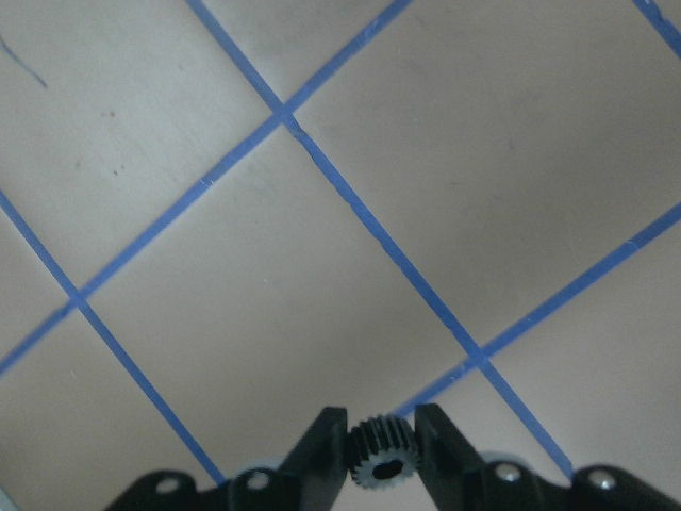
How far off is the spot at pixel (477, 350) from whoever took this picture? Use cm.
37.8 centimeters
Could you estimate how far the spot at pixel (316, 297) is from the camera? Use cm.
39.6 centimeters
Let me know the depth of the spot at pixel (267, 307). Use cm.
40.4 centimeters
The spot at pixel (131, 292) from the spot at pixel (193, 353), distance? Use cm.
7.5 centimeters
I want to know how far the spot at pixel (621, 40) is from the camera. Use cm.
33.9 centimeters
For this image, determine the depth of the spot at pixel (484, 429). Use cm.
38.4 centimeters
